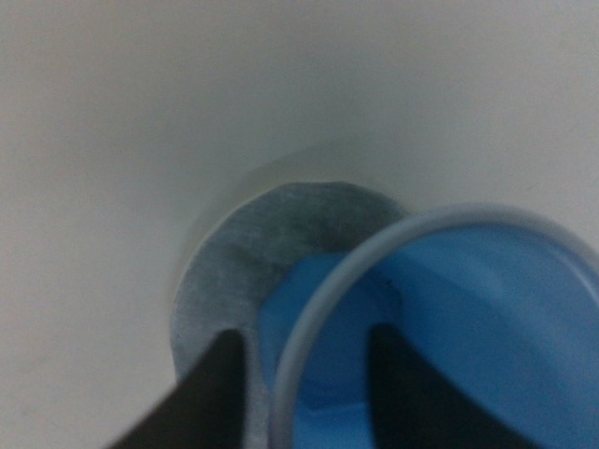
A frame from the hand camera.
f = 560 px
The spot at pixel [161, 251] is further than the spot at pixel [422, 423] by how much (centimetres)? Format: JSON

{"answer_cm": 8.3}

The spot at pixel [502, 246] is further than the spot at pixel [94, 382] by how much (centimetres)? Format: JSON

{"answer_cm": 2.8}

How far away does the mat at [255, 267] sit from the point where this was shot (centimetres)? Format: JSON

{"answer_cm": 16.7}

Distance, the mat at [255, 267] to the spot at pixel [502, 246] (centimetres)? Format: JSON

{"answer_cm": 8.2}

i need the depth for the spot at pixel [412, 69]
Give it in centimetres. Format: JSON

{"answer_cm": 18.0}

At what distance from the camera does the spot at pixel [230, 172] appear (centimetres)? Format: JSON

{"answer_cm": 16.6}

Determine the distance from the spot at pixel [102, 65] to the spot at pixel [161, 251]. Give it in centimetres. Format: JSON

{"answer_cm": 5.4}

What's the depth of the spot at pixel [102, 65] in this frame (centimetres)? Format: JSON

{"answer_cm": 15.8}

